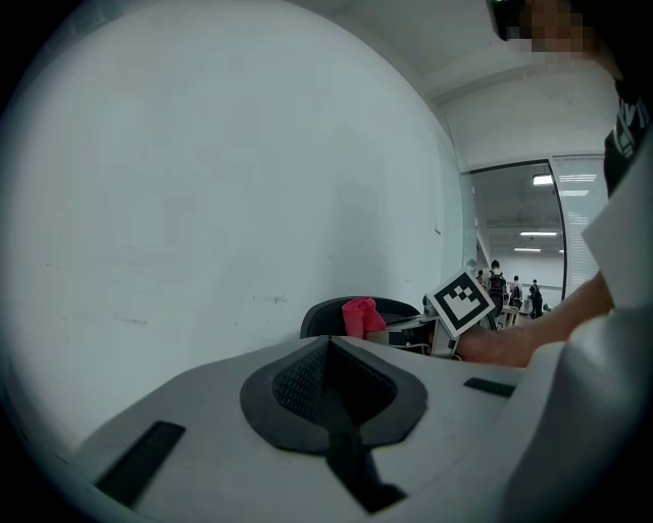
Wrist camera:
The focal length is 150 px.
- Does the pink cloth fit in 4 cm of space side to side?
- No.
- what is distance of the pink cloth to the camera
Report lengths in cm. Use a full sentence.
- The camera is separated from the pink cloth by 23.6 cm.
